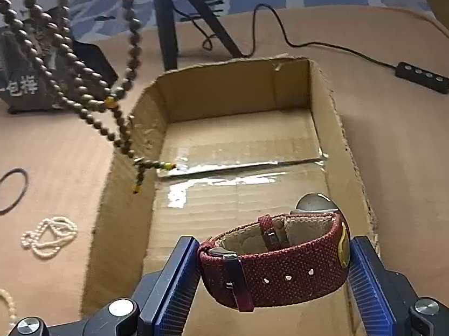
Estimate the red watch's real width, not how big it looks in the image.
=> Roughly 5.1 cm
